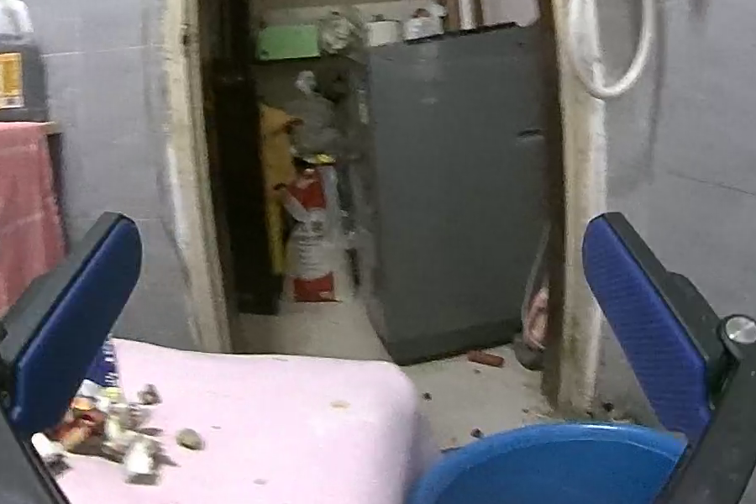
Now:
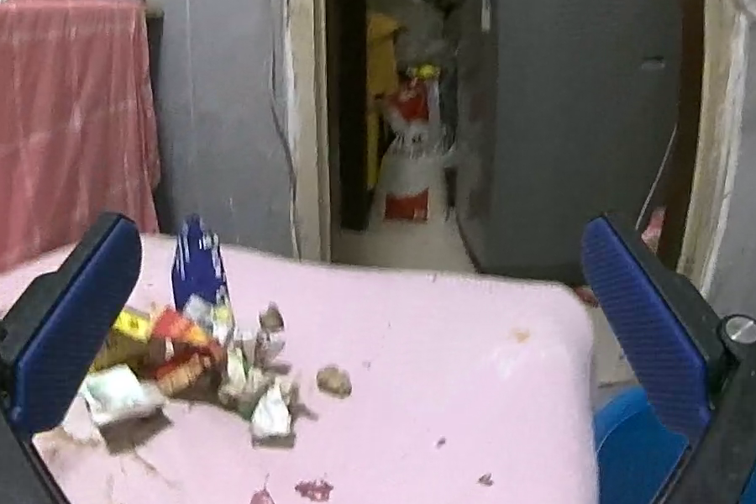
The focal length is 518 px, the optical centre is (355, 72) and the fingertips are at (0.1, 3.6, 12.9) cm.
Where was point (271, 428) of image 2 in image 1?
[137, 470]
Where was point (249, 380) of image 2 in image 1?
[124, 438]
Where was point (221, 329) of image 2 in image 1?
[104, 403]
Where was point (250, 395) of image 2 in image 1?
[124, 448]
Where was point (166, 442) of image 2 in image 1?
[64, 479]
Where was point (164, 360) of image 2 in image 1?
[63, 424]
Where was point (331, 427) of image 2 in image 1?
[185, 471]
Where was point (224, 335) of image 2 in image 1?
[106, 407]
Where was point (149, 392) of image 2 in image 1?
[54, 446]
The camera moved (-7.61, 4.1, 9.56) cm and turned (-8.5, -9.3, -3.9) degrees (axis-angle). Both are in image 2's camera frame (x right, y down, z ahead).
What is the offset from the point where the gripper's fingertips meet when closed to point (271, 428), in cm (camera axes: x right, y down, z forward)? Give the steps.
Match in image 1: (137, 470)
Lens distortion: too large to triangulate
Depth ≈ 20.8 cm
Right of the camera ≈ -4.1 cm
Down from the camera ≈ 17.6 cm
From the fingertips = (right, down, depth) − fingertips = (-4.1, 17.6, 20.8) − (0.1, 3.6, 12.9) = (-4.2, 14.0, 7.9) cm
Between the fingers? no
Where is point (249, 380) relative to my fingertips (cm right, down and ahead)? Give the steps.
Match in image 1: (124, 438)
Lens distortion: too large to triangulate
Depth ≈ 23.5 cm
Right of the camera ≈ -5.6 cm
Down from the camera ≈ 16.4 cm
From the fingertips = (right, down, depth) − fingertips = (-5.6, 16.4, 23.5) − (0.1, 3.6, 12.9) = (-5.7, 12.8, 10.6) cm
Between the fingers? no
